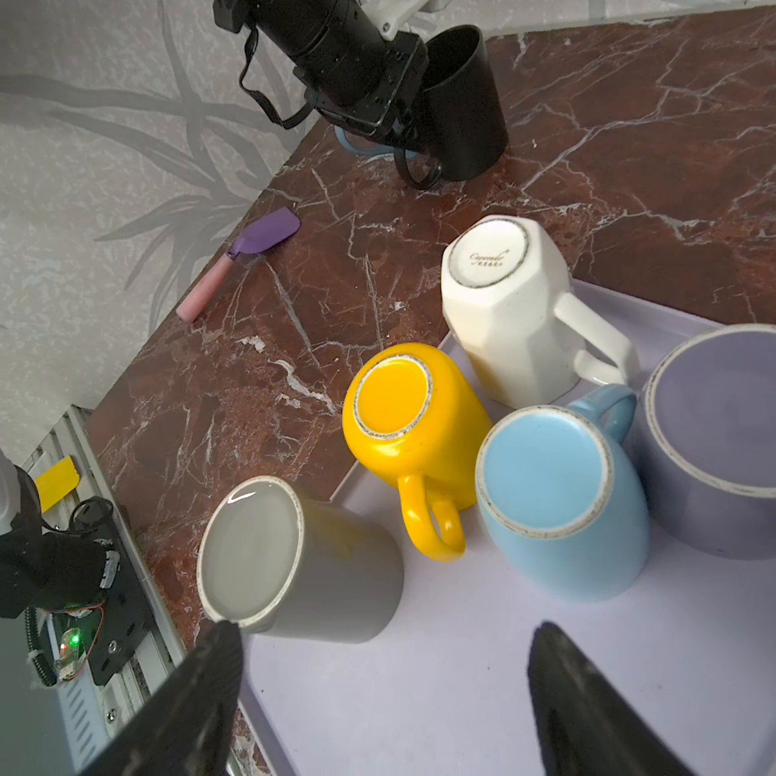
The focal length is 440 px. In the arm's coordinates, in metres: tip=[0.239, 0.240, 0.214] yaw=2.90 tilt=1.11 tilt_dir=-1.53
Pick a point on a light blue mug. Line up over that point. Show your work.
Light blue mug: pixel (560, 496)
Spot straight below the gripper: (546, 668)
Error right in the picture ≈ 0.035 m
Error up in the picture ≈ 0.055 m
Picture right, in the arm's axes = (cos(yaw), sin(yaw)) = (cos(2.90), sin(2.90)) = (-0.971, 0.239)
Picture up, in the arm's axes = (-sin(yaw), cos(yaw)) = (-0.239, -0.971)
Move = error right * picture right + error up * picture up = 0.035 * (-0.971, 0.239) + 0.055 * (-0.239, -0.971) = (-0.047, -0.045) m
Goal = tip + move = (0.239, 0.240) + (-0.047, -0.045) = (0.192, 0.195) m
Length of the move = sqrt((-0.047)^2 + (-0.045)^2) = 0.065 m
Lined up before moving (within 0.02 m)? 0.065 >= 0.02, so no
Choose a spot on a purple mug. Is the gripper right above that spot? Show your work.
Purple mug: pixel (758, 440)
Spot straight below the gripper: (546, 668)
Error right in the picture ≈ 0.112 m
Error up in the picture ≈ 0.070 m
Picture right, in the arm's axes = (cos(yaw), sin(yaw)) = (cos(2.90), sin(2.90)) = (-0.971, 0.239)
Picture up, in the arm's axes = (-sin(yaw), cos(yaw)) = (-0.239, -0.971)
Move = error right * picture right + error up * picture up = 0.112 * (-0.971, 0.239) + 0.070 * (-0.239, -0.971) = (-0.125, -0.041) m
Goal = tip + move = (0.239, 0.240) + (-0.125, -0.041) = (0.114, 0.199) m
Length of the move = sqrt((-0.125)^2 + (-0.041)^2) = 0.132 m
Lined up (within 0.02 m)? 0.132 >= 0.02, so no
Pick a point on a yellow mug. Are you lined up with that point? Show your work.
Yellow mug: pixel (418, 424)
Spot straight below the gripper: (546, 668)
Error right in the picture ≈ -0.029 m
Error up in the picture ≈ 0.105 m
Picture right, in the arm's axes = (cos(yaw), sin(yaw)) = (cos(2.90), sin(2.90)) = (-0.971, 0.239)
Picture up, in the arm's axes = (-sin(yaw), cos(yaw)) = (-0.239, -0.971)
Move = error right * picture right + error up * picture up = -0.029 * (-0.971, 0.239) + 0.105 * (-0.239, -0.971) = (0.003, -0.109) m
Goal = tip + move = (0.239, 0.240) + (0.003, -0.109) = (0.242, 0.131) m
Length of the move = sqrt(0.003^2 + (-0.109)^2) = 0.109 m
Lined up (within 0.02 m)? 0.109 >= 0.02, so no
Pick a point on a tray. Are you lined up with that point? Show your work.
Tray: pixel (724, 639)
Spot straight below the gripper: (546, 668)
Error right in the picture ≈ 0.087 m
Error up in the picture ≈ 0.010 m
Picture right, in the arm's axes = (cos(yaw), sin(yaw)) = (cos(2.90), sin(2.90)) = (-0.971, 0.239)
Picture up, in the arm's axes = (-sin(yaw), cos(yaw)) = (-0.239, -0.971)
Move = error right * picture right + error up * picture up = 0.087 * (-0.971, 0.239) + 0.010 * (-0.239, -0.971) = (-0.087, 0.011) m
Goal = tip + move = (0.239, 0.240) + (-0.087, 0.011) = (0.152, 0.251) m
Length of the move = sqrt((-0.087)^2 + 0.011^2) = 0.088 m
Lined up (within 0.02 m)? 0.088 >= 0.02, so no
